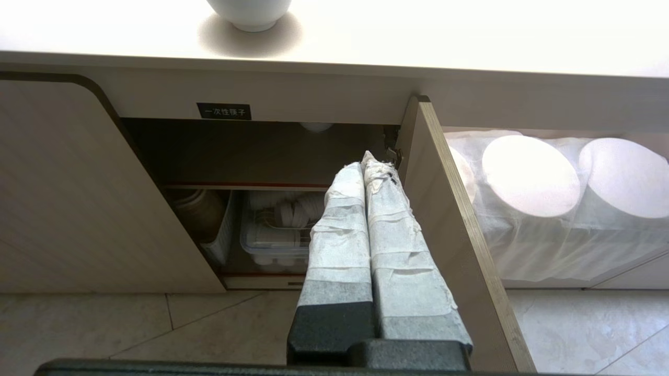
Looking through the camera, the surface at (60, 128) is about 42.5 cm away.
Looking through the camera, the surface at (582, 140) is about 91.2 cm away.
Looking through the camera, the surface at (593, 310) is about 116.9 cm away.
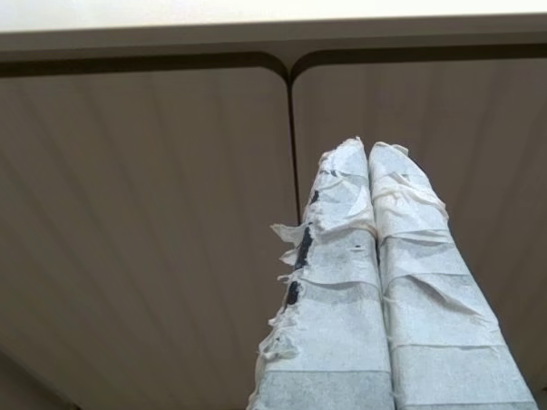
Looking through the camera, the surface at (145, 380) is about 95.8 cm away.
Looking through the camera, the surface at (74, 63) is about 41.2 cm away.
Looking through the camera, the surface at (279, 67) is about 40.9 cm away.
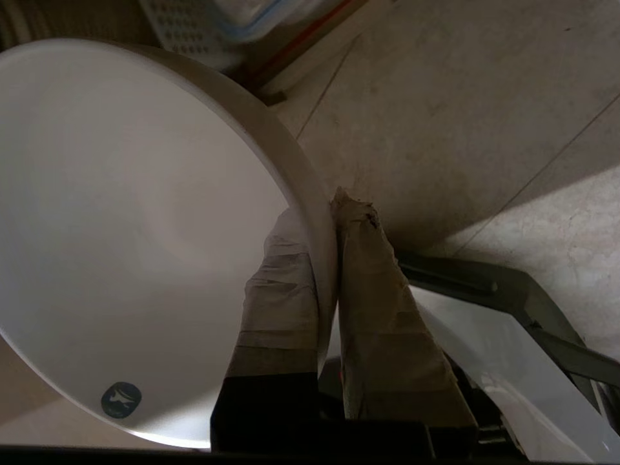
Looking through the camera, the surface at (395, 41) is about 59.6 cm away.
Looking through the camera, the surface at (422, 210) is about 68.9 cm away.
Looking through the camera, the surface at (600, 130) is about 56.0 cm away.
